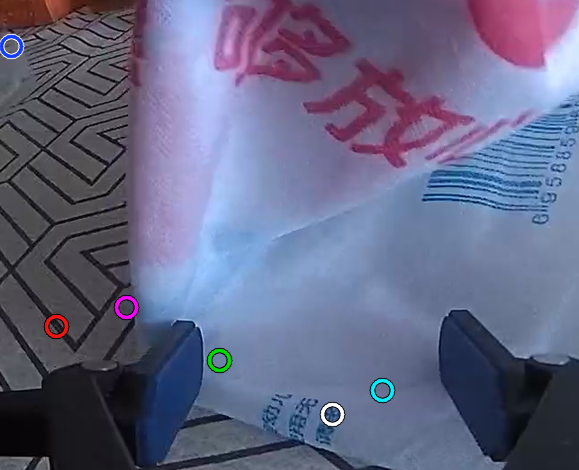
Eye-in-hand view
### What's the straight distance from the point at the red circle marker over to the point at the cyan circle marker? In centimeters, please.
11.8 centimeters

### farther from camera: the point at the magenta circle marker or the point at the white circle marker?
the point at the magenta circle marker

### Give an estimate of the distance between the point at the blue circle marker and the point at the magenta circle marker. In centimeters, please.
40.0 centimeters

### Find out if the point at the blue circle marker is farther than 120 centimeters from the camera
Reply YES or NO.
NO

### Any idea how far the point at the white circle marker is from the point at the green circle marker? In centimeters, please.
3.1 centimeters

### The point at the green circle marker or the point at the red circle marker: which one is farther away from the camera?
the point at the red circle marker

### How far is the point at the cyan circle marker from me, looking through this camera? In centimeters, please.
15.2 centimeters

